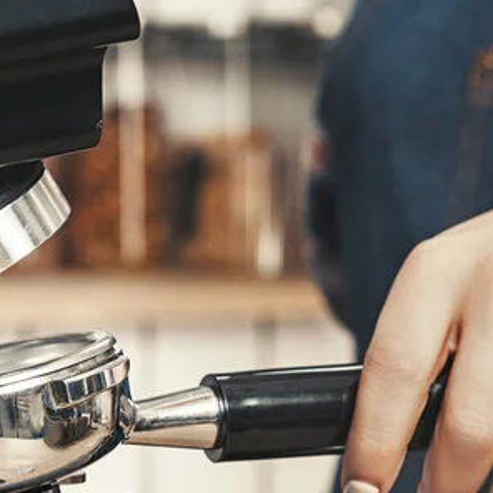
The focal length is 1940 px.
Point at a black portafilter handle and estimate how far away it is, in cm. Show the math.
Location: (298, 412)
Endpoints: (222, 418), (438, 405)
Apparent size = sqrt((438 - 222)**2 + (418 - 405)**2) = 216 px
True size ~ 6.3 cm
Distance from the camera = focal length * true size / apparent size = 1940 * 6.3 / 216 = 56.6 cm
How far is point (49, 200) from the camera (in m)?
0.544
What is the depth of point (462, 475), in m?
0.583
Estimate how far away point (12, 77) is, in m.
0.511
